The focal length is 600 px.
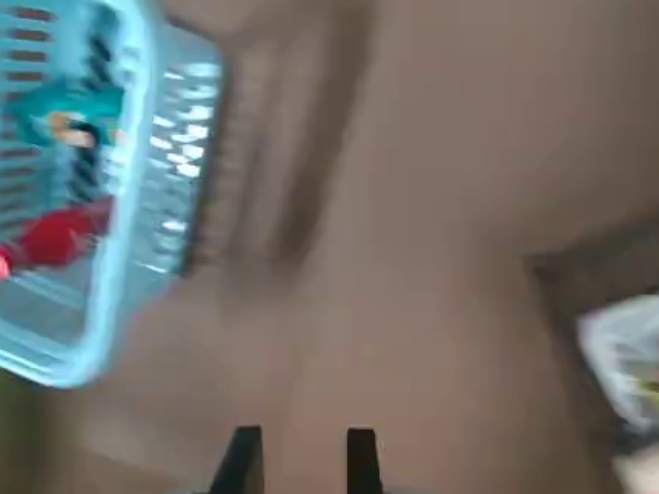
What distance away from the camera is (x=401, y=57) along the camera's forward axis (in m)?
0.516

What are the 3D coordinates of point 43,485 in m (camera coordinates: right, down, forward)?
(-0.370, 0.309, 0.769)

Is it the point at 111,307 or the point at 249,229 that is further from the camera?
the point at 249,229

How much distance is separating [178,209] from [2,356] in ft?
0.640

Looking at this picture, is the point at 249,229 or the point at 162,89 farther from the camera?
the point at 249,229

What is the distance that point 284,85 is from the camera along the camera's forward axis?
550 mm

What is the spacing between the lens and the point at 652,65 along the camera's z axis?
46.5 centimetres

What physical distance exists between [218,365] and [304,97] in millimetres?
302

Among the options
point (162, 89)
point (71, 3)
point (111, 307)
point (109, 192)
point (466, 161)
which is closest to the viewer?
point (162, 89)

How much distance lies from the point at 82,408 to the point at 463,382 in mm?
456

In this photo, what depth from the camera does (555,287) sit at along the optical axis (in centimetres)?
52.7

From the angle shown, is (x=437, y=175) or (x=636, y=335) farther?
(x=437, y=175)

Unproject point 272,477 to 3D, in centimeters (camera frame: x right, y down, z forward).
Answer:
(-6.4, 26.0, 66.7)

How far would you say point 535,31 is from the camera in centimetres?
48.2

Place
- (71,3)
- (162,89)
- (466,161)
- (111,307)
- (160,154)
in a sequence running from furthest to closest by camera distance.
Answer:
(71,3), (466,161), (160,154), (111,307), (162,89)

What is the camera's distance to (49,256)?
0.502m

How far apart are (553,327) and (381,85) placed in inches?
10.56

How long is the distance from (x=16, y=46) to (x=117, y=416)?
0.419 m

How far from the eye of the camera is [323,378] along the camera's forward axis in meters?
0.617

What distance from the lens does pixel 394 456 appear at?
0.617 metres

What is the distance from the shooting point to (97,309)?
444mm

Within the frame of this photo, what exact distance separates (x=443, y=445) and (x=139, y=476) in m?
0.375

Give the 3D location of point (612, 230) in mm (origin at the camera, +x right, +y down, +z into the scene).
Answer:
(242, -14, 503)
